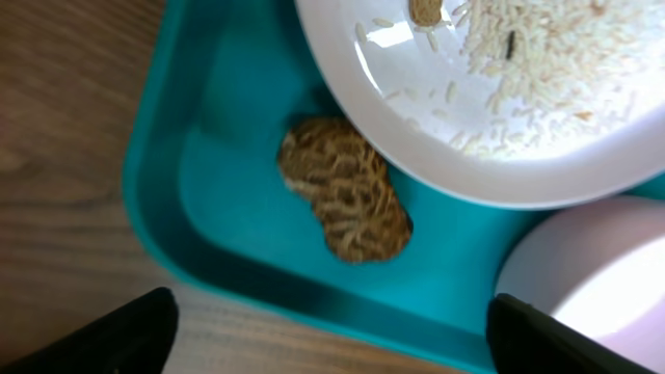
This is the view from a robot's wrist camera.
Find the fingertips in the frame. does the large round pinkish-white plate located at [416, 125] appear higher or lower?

Higher.

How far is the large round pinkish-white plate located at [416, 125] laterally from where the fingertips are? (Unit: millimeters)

Right 34 millimeters.

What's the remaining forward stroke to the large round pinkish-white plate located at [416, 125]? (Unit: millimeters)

Roughly 61 millimeters.

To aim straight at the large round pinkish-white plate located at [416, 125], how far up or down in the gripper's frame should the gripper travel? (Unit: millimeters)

Up 36 millimeters.

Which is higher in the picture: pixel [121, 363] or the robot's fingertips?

The robot's fingertips.

